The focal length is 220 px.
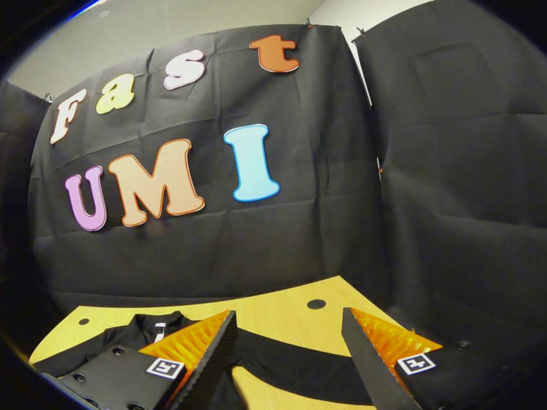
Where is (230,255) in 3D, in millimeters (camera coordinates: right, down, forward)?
(-150, 196, 754)

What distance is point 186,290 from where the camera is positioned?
74.6 centimetres

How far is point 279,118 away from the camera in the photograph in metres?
0.768

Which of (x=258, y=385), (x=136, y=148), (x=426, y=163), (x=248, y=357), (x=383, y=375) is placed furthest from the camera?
(x=136, y=148)

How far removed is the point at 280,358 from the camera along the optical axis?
35.0 centimetres

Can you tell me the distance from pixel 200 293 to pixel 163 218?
0.346 m

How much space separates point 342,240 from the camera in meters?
0.771

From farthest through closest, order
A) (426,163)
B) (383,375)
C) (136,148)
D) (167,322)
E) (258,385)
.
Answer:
(136,148)
(426,163)
(167,322)
(258,385)
(383,375)

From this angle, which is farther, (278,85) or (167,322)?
(278,85)

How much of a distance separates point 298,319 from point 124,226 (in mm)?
717

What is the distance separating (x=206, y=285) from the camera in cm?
75.0

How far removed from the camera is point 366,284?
0.799 metres

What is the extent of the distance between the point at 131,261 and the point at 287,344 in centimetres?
68.5

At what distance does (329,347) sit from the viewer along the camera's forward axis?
0.361 metres

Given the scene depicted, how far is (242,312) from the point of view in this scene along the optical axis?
568 mm

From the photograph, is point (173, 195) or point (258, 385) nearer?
point (258, 385)

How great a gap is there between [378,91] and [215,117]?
669 millimetres

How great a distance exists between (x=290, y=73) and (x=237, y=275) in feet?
2.990

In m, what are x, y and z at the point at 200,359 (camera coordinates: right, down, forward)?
(-0.035, 0.079, 0.076)

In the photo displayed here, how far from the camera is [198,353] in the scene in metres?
0.081

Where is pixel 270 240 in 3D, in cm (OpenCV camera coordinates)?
(-1.1, 13.3, 75.8)

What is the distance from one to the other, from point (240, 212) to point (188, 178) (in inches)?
9.07
